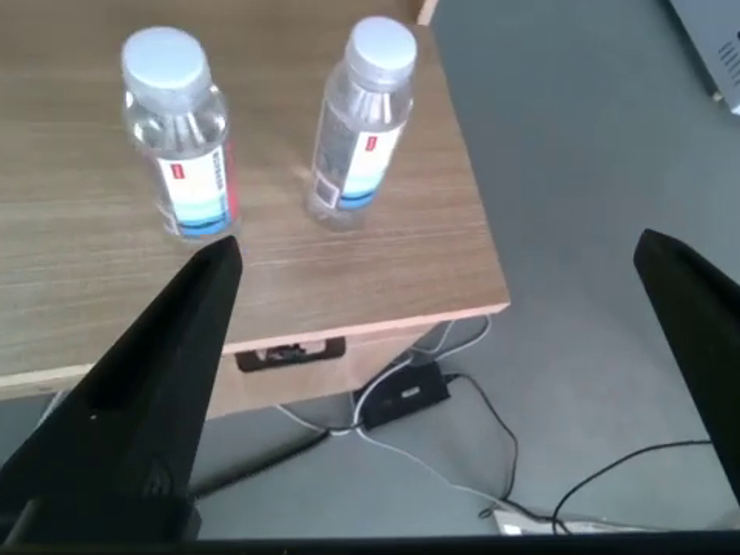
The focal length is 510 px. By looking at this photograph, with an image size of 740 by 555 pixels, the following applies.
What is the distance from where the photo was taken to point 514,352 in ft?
4.18

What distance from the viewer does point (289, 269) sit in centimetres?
43.9

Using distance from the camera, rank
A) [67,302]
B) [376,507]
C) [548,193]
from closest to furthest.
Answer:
[67,302] → [376,507] → [548,193]

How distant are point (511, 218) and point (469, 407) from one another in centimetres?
53.8

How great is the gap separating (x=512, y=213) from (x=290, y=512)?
944 millimetres

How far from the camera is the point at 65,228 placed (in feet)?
1.34

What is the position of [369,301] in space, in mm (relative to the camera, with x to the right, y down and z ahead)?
(1, 21, 444)

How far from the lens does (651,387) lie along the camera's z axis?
1322mm

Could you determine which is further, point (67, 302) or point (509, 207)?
point (509, 207)

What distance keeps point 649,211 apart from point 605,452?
748 mm

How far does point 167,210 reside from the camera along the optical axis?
1.153 feet

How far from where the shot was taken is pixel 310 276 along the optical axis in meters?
0.44

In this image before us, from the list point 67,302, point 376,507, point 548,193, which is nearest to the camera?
point 67,302

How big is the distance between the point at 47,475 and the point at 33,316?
377 mm

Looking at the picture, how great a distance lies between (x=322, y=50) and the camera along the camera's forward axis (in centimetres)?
52.4

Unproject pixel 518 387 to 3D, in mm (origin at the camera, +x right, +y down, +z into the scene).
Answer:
(379, 278, 1252)

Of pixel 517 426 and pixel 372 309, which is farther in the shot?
pixel 517 426

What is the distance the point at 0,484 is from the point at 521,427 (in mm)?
1282

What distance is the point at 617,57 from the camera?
5.533 feet

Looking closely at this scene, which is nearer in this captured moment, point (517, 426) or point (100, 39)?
point (100, 39)

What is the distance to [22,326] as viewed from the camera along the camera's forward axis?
0.38 metres

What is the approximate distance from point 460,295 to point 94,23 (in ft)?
1.35

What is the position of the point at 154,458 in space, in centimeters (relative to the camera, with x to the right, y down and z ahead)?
(-3.3, 2.8, 7.9)
